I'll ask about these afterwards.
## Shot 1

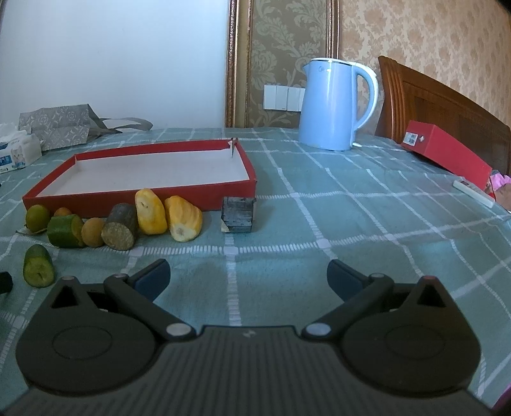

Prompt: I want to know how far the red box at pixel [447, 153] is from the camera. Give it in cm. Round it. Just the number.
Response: 49

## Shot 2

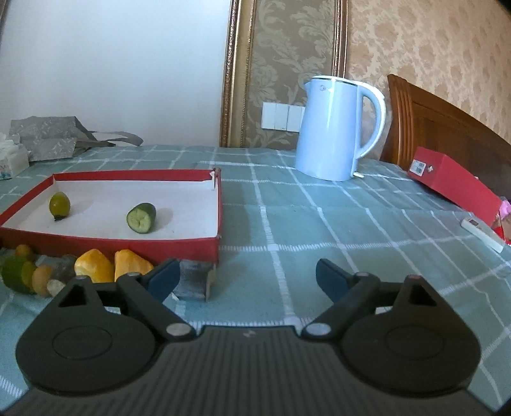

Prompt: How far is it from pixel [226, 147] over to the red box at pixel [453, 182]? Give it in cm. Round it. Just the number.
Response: 68

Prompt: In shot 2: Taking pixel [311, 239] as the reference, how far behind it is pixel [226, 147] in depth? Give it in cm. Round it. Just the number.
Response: 47

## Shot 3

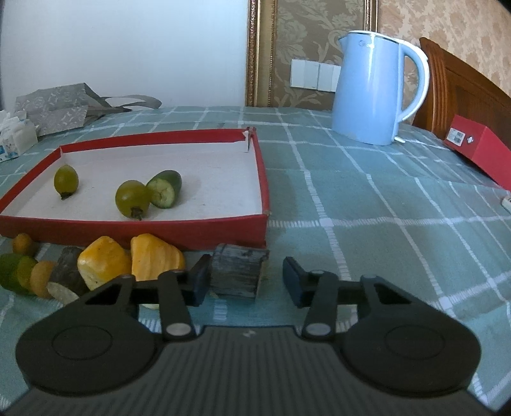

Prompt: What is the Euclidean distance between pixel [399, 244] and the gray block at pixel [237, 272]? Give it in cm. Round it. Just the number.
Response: 16

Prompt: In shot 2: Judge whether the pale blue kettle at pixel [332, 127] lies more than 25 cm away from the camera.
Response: yes

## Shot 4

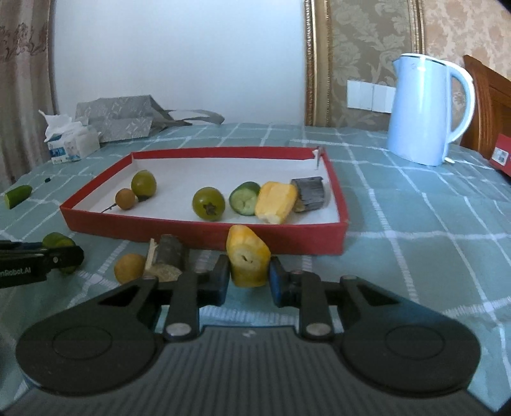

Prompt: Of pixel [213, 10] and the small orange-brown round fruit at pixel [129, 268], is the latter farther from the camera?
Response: no

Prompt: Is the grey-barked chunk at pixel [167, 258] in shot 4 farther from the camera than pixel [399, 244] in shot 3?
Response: no

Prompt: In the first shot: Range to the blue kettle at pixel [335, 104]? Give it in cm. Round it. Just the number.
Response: 51

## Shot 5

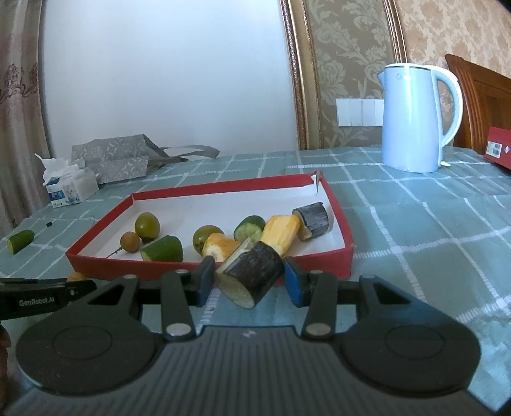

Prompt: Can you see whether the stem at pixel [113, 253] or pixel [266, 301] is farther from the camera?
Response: stem at pixel [113, 253]

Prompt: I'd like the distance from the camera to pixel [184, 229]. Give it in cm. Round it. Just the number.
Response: 31

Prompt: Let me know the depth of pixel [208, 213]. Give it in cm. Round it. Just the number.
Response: 34

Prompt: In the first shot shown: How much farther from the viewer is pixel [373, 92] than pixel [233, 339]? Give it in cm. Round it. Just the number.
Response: 42

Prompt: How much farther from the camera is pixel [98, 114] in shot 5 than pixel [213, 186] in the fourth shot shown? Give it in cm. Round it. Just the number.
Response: 54

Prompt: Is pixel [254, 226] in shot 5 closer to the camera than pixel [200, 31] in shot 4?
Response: yes

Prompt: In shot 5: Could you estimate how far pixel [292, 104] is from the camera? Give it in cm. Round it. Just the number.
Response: 76

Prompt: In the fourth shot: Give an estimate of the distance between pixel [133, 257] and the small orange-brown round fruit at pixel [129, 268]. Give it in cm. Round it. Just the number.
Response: 1

